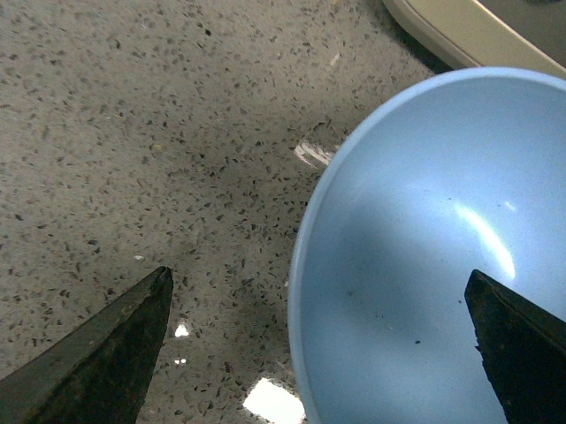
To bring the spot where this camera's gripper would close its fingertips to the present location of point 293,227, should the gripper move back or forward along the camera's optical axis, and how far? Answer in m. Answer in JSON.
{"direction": "forward", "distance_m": 0.036}

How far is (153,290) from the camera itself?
8.7 centimetres

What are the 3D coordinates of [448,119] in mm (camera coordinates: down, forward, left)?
(-30, 108, -51)

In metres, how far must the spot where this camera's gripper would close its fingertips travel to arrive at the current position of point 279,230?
0.04

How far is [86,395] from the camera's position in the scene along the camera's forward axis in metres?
0.06

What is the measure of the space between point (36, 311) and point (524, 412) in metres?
0.14

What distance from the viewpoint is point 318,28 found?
151mm

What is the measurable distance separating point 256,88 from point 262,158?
0.03m

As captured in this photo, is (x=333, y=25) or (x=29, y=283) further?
(x=333, y=25)

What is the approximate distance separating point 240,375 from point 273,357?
13 mm

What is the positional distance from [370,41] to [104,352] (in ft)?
0.51

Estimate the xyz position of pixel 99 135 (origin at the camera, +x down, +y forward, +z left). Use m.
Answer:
(-0.030, 0.127, 0.067)

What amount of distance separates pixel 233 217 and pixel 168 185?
1.04 inches

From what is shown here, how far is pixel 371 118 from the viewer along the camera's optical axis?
86 millimetres

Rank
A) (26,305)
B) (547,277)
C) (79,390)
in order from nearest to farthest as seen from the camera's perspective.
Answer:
(79,390)
(26,305)
(547,277)

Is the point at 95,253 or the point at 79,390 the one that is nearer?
the point at 79,390

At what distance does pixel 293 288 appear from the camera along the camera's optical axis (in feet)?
0.26

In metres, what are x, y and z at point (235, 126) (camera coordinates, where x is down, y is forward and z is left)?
(-0.035, 0.138, 0.018)

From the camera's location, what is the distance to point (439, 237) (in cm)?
14.6

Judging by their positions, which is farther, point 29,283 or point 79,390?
point 29,283

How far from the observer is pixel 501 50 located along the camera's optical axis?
5.00 inches

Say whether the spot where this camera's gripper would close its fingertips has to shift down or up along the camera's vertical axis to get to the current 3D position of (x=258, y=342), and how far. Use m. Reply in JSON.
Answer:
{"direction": "down", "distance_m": 0.028}

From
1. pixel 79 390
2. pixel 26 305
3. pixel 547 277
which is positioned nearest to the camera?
pixel 79 390

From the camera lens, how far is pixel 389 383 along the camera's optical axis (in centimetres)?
13.5

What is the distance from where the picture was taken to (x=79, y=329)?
0.07m

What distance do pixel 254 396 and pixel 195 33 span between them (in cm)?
14.1

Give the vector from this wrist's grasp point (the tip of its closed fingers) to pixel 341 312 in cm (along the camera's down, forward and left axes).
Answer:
(1.7, 3.0, -1.2)
